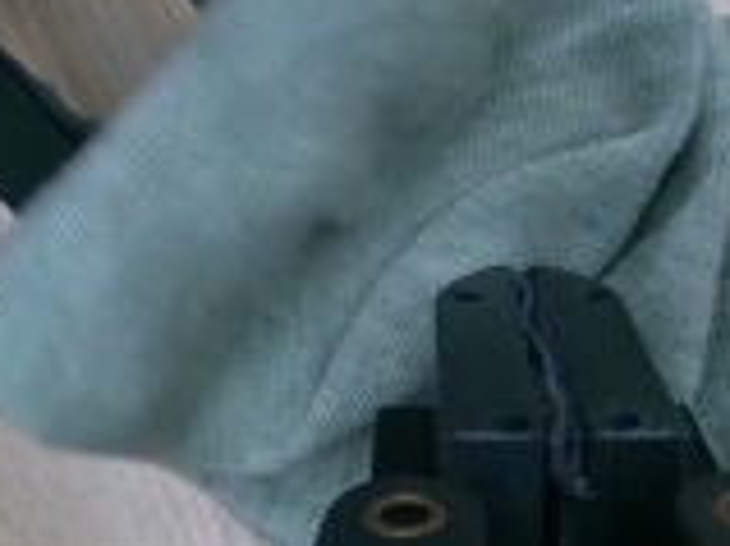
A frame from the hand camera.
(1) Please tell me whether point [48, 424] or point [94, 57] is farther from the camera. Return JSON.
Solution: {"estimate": "point [94, 57]"}
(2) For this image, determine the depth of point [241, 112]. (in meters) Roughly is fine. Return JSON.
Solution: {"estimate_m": 0.08}
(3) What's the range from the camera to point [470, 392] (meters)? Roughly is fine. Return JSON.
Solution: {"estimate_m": 0.07}
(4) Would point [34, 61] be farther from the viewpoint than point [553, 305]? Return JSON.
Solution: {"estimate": true}
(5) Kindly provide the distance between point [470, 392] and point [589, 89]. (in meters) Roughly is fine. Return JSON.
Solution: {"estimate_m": 0.03}
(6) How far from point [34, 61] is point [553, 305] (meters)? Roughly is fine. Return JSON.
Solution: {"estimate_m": 0.09}
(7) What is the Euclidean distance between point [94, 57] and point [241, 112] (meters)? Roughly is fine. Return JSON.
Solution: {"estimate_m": 0.07}
